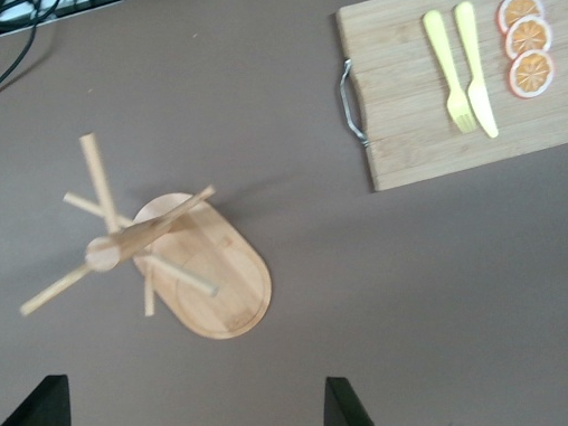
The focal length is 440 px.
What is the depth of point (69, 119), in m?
0.574
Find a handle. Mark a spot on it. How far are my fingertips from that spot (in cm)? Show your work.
Where the fingertips would meet: pixel (196, 402), depth: about 16.4 cm
Handle: pixel (435, 29), depth: about 54.1 cm
Ahead = object depth - fingertip depth = 54.1 - 16.4 = 37.7 cm
Right of the fingertips: about 27.7 cm
Down from the fingertips: about -32.5 cm
Distance = sqrt(ahead^2 + right^2 + down^2) = sqrt(37.7^2 + 27.7^2 + (-32.5)^2) = 57.0 cm
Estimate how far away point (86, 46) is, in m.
0.565
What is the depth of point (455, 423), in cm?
61.6
